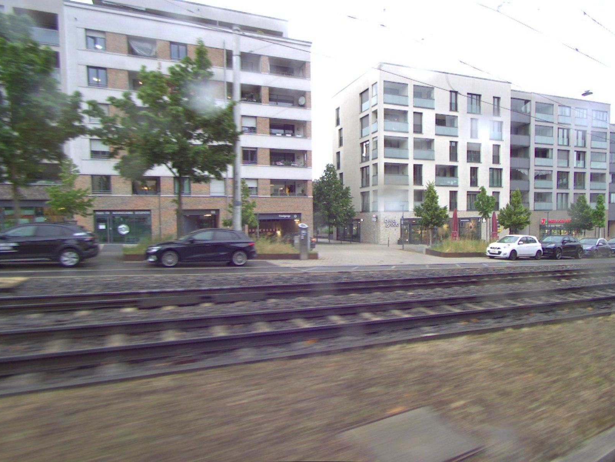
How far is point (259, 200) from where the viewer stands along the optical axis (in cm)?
3726

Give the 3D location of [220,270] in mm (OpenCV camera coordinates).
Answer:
(-3120, 1349, 13616)

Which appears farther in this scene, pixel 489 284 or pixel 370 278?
pixel 370 278

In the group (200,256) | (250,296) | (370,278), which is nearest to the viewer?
(250,296)

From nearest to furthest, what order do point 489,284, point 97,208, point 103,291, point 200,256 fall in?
point 103,291 < point 489,284 < point 200,256 < point 97,208

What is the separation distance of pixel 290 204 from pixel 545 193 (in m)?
37.5

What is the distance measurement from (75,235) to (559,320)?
569 inches

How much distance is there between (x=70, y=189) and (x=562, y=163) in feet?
191

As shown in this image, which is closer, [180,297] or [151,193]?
[180,297]

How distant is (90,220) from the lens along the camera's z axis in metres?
32.4

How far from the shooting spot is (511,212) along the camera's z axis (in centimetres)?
3887

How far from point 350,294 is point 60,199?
24.8 m

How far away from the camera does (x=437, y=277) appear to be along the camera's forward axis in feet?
39.4

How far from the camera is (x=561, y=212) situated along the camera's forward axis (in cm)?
5220

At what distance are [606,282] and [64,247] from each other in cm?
1763

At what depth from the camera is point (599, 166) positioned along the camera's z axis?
5475 cm

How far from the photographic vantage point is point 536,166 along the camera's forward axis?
50.3 metres

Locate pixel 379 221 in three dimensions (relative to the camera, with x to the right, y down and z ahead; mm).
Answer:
(8104, -1070, 42082)

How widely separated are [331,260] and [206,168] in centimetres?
707

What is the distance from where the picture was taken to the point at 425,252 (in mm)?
26343

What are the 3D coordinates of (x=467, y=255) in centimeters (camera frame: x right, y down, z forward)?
(1027, 150, 2391)

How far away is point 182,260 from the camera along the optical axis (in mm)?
14601
